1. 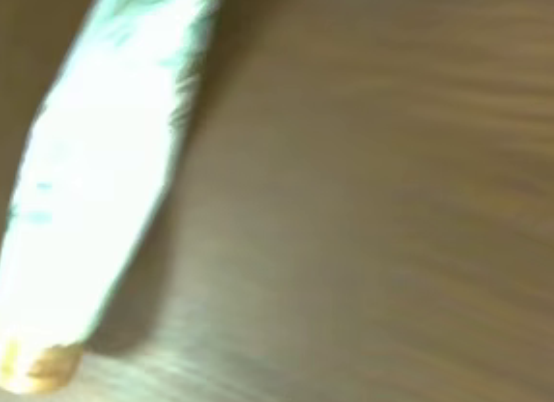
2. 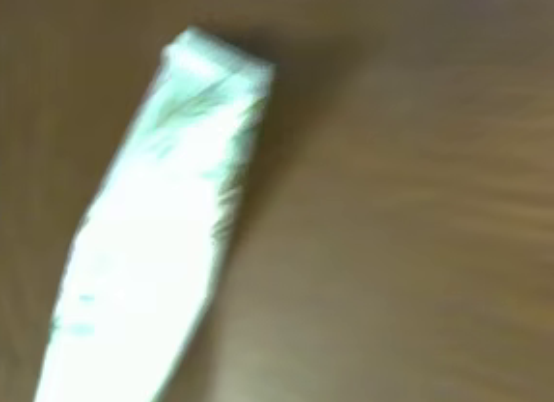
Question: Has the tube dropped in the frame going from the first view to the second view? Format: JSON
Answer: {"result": "yes"}

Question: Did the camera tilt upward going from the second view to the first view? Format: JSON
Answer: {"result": "no"}

